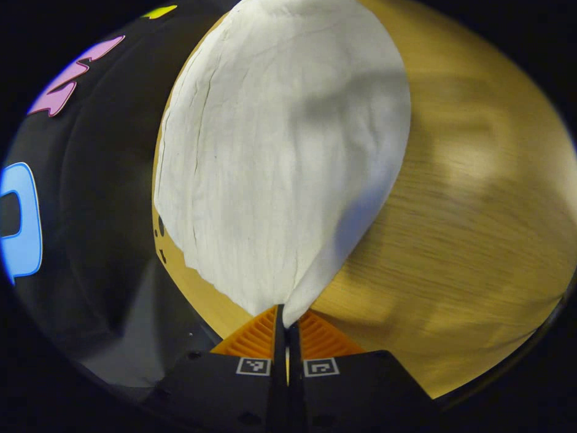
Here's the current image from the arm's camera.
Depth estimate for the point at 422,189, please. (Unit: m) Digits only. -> 0.075
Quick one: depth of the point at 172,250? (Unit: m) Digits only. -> 0.358
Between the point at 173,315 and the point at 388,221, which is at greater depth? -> point at 173,315
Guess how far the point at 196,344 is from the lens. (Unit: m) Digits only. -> 0.441
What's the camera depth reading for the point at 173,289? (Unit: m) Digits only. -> 0.500
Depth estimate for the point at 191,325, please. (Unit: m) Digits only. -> 0.479
